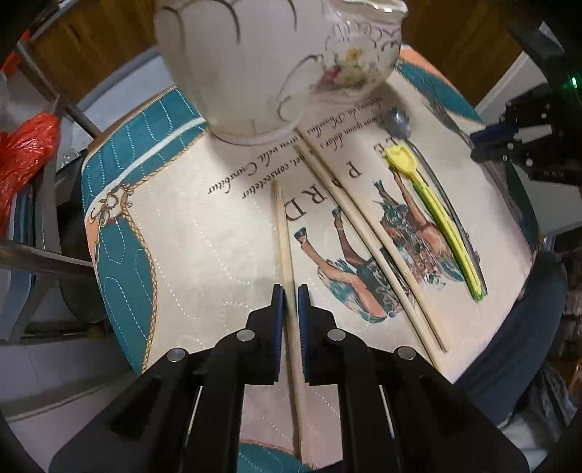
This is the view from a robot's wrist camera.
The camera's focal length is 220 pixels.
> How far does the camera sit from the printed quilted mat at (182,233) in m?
Roughly 0.133 m from the viewpoint.
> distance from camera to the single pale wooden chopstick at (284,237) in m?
It's about 0.135 m away.
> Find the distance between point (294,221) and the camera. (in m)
Around 0.138 m.
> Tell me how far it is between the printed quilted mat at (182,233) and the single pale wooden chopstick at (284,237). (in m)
Best guess: 0.066 m.
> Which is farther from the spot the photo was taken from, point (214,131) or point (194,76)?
Point (214,131) lies farther out.
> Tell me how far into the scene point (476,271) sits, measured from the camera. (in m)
Somewhere near 0.131 m.
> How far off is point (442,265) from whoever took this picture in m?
The camera is 0.132 m from point (442,265).
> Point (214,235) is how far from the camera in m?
Roughly 0.134 m from the viewpoint.
